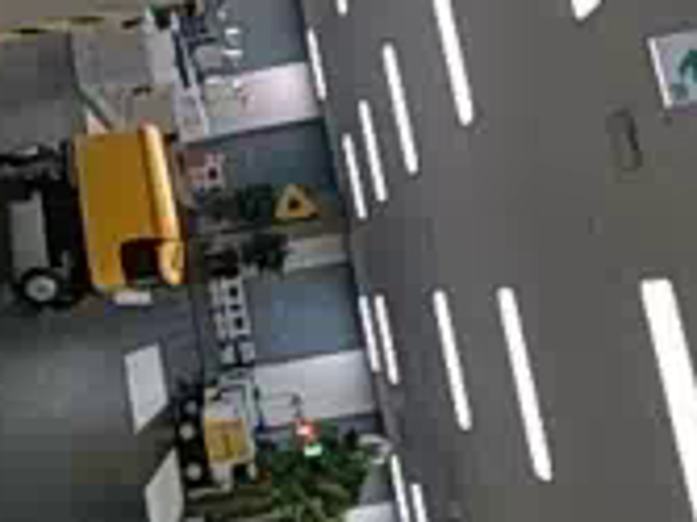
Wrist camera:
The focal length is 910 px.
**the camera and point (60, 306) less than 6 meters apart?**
yes

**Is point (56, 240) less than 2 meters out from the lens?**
no

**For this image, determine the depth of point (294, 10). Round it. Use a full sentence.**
From the viewpoint of this photo, point (294, 10) is 11.5 meters away.

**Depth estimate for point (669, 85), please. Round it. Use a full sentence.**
In this image, the depth of point (669, 85) is roughly 3.1 meters.

